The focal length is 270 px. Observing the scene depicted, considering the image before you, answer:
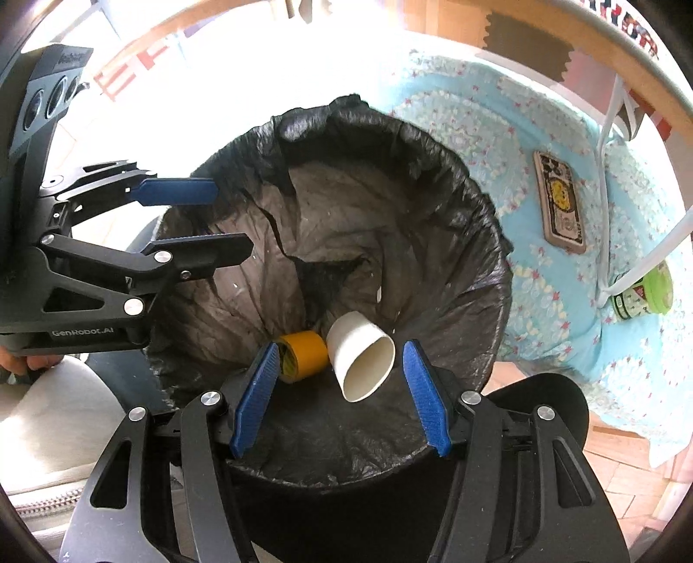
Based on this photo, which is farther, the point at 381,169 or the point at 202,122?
the point at 202,122

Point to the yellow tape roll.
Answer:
(303, 353)

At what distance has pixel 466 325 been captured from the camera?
0.417ft

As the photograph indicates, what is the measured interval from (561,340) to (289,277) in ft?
1.085

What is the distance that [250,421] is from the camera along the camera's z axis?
0.075 meters

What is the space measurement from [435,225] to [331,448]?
152 millimetres

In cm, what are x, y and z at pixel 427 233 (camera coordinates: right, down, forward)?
(5.6, -3.4, 17.4)

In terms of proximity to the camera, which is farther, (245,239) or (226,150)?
(226,150)

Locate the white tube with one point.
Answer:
(362, 355)

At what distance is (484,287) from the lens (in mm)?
117

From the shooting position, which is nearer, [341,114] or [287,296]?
[341,114]

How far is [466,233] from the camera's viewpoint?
130 mm

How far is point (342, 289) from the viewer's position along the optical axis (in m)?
0.284

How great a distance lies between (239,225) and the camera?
20.4cm

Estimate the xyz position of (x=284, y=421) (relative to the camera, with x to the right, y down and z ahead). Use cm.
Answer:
(-4.7, 10.5, 18.1)

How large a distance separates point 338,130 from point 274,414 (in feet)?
0.691

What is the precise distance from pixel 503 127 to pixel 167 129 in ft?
2.312

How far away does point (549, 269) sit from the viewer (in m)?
0.251

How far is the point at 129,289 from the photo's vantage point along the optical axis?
78 millimetres
